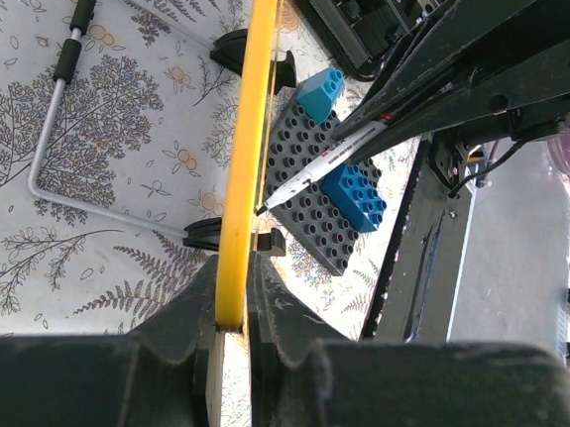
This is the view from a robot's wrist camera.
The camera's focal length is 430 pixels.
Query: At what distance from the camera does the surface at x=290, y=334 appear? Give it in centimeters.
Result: 7.9 centimetres.
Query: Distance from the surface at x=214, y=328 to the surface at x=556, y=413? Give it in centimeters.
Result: 6.5 centimetres.
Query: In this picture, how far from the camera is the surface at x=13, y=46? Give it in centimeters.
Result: 22.3 centimetres.
